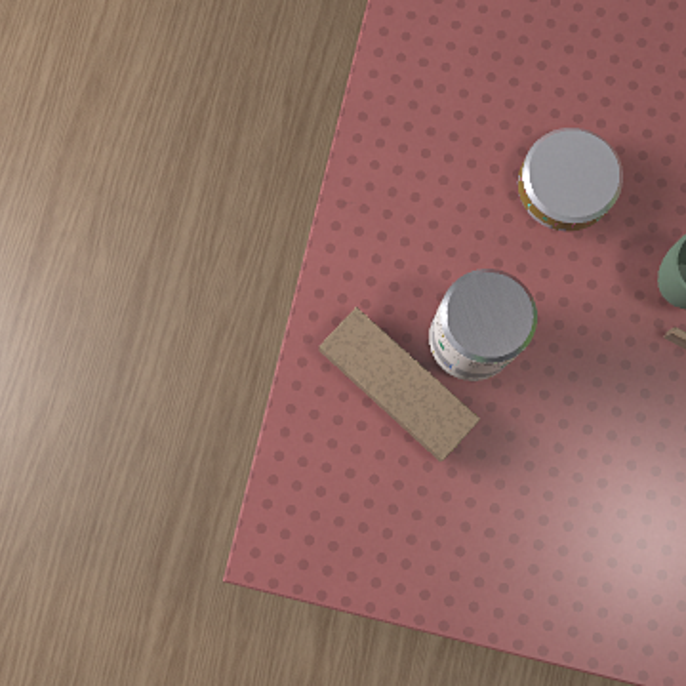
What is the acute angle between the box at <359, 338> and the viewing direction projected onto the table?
49 degrees
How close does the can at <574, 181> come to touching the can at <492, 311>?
8 centimetres
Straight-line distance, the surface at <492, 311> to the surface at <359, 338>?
13 centimetres
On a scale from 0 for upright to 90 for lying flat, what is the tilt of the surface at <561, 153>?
90 degrees
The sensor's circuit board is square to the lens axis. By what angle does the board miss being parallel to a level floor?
9 degrees
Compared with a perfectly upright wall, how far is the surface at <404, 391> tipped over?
90 degrees
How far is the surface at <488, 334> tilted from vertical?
90 degrees
